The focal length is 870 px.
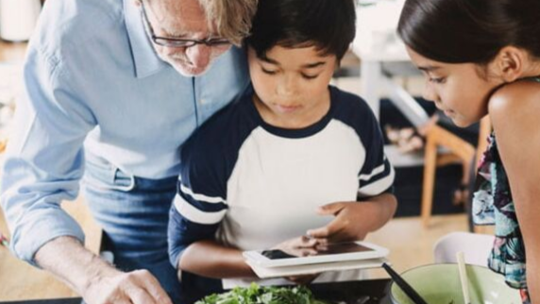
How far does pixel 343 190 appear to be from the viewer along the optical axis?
67.4 inches

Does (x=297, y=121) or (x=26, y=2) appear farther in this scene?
(x=26, y=2)

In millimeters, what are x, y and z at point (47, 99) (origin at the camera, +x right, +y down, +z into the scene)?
(-394, -93, 1564)

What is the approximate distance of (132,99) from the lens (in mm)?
1622

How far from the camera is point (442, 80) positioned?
1307 millimetres

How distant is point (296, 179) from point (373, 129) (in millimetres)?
187

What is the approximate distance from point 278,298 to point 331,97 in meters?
0.50

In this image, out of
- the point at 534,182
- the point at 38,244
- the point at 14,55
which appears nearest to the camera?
the point at 534,182

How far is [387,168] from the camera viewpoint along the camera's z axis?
5.80ft

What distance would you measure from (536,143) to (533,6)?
213 millimetres

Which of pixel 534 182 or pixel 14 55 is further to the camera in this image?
pixel 14 55

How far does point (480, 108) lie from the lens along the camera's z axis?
4.24 ft

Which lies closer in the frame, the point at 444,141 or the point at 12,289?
the point at 12,289

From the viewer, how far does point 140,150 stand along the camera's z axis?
5.58 ft

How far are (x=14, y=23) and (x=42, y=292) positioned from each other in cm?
202

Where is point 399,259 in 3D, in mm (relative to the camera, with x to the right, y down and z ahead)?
(522, 431, 3489)

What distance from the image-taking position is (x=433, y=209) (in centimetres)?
395

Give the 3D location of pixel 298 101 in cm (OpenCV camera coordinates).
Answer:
(5, -9, 154)

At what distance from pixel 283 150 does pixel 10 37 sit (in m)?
2.16

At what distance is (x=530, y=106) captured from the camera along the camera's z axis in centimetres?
117

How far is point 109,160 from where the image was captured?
177 centimetres

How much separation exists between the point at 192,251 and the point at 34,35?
485 millimetres

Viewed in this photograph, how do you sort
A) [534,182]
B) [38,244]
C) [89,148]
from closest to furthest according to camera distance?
1. [534,182]
2. [38,244]
3. [89,148]
